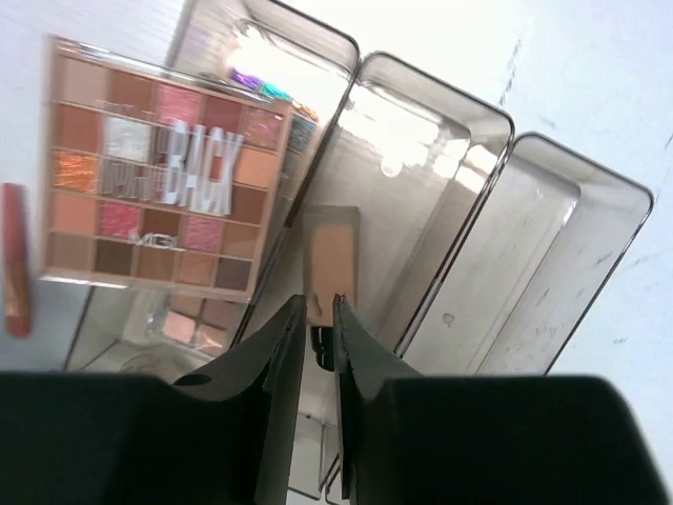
fingertips to the multicolour eyeshadow palette seen at column 166, row 172 along approach axis ... 6.9 centimeters
the box seen at column 547, row 253 depth along approach from the jaw tips ... 9.0 centimeters
the box seen at column 547, row 253 side relative to gripper (left/right) ... right
the pink stick seen at column 14, row 258 side relative to gripper (left/right) ... left
fingertip-to-multicolour eyeshadow palette seen at column 166, row 172 lateral offset ... 7.3 centimeters left
